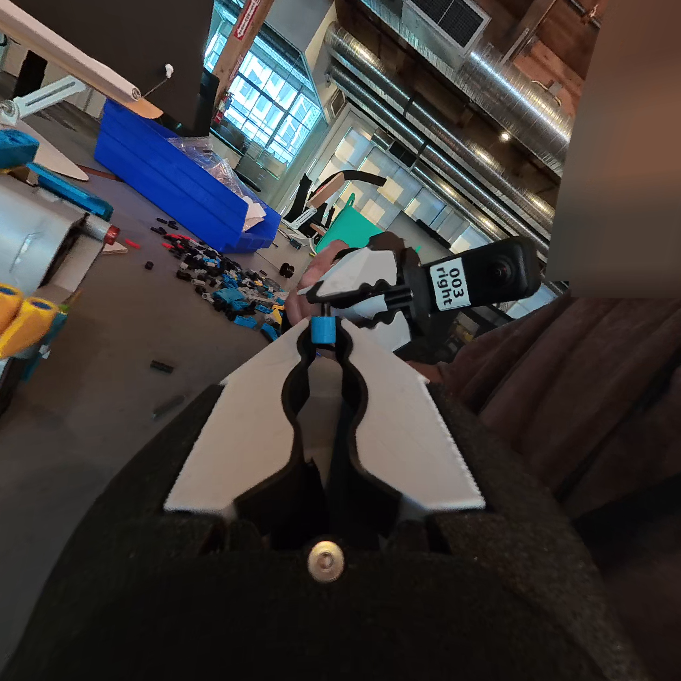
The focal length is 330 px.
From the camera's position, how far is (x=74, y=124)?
107.32 inches

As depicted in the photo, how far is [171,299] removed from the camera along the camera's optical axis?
0.345m

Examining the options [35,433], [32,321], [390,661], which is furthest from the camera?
[35,433]

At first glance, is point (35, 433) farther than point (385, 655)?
Yes

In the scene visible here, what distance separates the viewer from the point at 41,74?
172.9cm

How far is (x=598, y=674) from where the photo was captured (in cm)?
4.1

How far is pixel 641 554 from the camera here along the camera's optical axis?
0.195 meters

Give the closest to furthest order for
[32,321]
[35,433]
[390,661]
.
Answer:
[390,661], [32,321], [35,433]

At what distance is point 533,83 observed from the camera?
3036 millimetres

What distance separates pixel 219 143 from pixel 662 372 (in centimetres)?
574.2

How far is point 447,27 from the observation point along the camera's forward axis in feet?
9.470

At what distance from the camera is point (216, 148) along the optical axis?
15.564ft

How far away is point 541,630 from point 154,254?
47.1 cm

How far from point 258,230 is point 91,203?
64.7 centimetres

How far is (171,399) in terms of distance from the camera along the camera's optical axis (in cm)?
23.1

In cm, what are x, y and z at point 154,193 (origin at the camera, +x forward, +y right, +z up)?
(55.9, -32.3, 25.3)

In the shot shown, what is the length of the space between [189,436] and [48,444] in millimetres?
137

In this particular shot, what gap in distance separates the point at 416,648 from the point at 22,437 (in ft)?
0.643

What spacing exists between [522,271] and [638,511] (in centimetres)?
16.5

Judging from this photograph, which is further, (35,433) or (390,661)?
(35,433)

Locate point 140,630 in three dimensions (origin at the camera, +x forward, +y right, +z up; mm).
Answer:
(42, -27, -39)

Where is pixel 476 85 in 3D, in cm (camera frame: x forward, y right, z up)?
(320.1, 125.8, 239.4)

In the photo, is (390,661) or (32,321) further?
(32,321)
